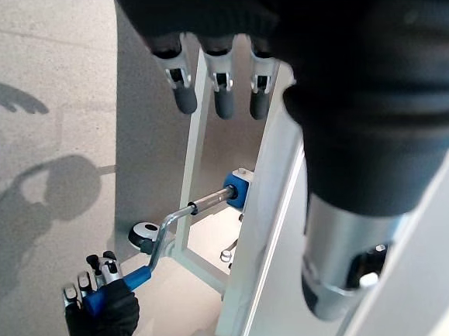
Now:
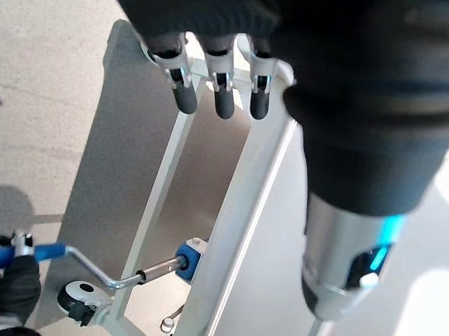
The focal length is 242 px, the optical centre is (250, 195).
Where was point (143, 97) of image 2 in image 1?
hidden
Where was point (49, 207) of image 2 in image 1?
[100, 158]
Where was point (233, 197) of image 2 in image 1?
[275, 113]
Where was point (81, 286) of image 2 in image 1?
[146, 226]
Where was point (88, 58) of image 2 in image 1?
out of view
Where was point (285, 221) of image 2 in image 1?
hidden
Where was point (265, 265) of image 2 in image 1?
hidden
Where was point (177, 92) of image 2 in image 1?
on the gripper
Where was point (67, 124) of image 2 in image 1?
[92, 69]
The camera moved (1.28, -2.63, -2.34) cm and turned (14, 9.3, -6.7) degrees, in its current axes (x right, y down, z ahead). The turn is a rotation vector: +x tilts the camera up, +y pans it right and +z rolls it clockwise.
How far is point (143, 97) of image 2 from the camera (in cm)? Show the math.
Same point in image 1: hidden, so can't triangulate
Depth by eye ≈ 65.8 cm
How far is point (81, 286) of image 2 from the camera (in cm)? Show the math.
Same point in image 1: (146, 226)
Lens distortion: small
With the camera's turn undone = (146, 226) rotated by (-14, -9.3, 6.7) degrees = (80, 278)
Parallax in y = 278 − 286 = -8 px, too small to triangulate
Depth by eye ≈ 60.8 cm
